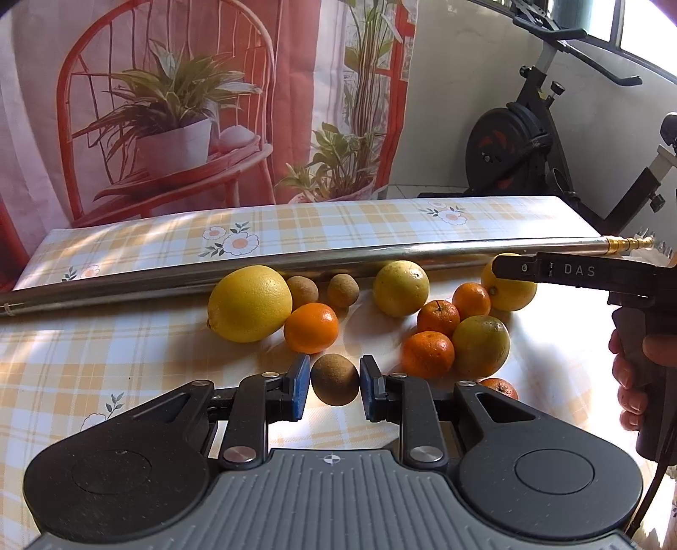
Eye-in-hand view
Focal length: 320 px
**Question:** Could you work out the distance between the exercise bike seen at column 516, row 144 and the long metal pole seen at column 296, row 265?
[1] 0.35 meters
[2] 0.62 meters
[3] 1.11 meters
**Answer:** 3

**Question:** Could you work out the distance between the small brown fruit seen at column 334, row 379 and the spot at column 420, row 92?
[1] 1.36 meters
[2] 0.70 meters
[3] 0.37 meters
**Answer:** 1

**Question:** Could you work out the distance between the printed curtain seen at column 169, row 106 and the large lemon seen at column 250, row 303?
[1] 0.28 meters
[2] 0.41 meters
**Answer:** 2

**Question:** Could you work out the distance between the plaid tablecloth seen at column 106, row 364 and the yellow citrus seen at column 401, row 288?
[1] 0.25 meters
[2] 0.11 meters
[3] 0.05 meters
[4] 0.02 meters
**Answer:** 1

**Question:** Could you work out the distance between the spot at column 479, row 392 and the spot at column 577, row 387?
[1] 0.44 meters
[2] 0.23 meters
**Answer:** 2

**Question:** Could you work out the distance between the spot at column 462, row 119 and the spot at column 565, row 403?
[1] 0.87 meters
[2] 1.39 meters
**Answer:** 2

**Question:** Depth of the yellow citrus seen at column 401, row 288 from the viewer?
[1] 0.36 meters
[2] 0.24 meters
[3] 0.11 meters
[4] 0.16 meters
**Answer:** 2

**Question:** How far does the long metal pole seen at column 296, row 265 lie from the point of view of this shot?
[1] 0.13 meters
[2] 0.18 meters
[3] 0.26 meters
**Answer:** 3

